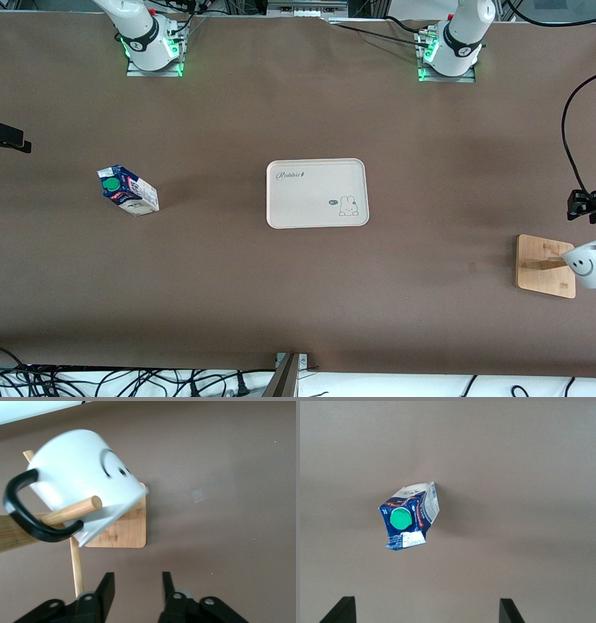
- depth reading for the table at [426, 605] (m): 0.637
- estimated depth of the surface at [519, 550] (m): 0.577
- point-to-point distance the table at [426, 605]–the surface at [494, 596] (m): 0.179
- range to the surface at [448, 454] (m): 0.529
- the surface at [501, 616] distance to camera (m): 0.139
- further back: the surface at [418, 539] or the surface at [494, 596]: surface at [494, 596]
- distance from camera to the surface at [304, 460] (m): 0.555
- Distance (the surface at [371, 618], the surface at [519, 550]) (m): 0.441
